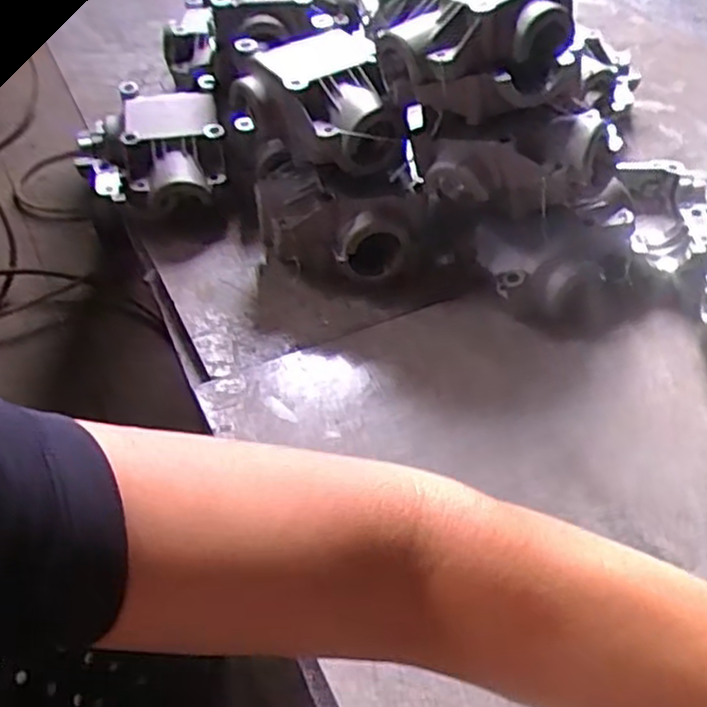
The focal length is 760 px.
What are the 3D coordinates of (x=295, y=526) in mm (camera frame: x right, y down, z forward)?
(-19, 56, 247)

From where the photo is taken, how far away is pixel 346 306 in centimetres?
65.8

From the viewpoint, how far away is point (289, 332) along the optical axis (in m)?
0.647

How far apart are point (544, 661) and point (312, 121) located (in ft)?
1.414

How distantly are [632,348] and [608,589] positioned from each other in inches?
16.05

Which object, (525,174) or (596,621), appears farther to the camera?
(525,174)

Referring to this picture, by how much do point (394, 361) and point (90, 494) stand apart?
418 millimetres

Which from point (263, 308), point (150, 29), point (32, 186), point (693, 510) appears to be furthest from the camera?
point (32, 186)

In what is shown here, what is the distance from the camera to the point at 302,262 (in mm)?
669

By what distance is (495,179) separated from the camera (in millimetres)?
628

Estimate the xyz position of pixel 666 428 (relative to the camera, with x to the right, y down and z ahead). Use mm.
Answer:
(242, 58, 585)

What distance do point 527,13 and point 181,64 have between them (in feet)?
1.200

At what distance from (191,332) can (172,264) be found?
3.83 inches

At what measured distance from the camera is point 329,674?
0.450m

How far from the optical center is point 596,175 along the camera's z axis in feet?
2.017

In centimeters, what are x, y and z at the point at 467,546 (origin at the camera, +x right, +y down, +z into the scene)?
(4.0, 6.7, 26.4)

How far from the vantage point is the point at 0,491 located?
0.709ft

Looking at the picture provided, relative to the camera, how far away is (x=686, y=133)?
2.926 ft

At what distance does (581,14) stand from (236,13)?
23.35 inches

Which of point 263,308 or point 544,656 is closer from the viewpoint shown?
point 544,656

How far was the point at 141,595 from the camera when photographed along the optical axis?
0.228 m

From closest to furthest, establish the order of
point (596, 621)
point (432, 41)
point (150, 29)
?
1. point (596, 621)
2. point (432, 41)
3. point (150, 29)

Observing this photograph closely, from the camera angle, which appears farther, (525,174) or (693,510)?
(525,174)
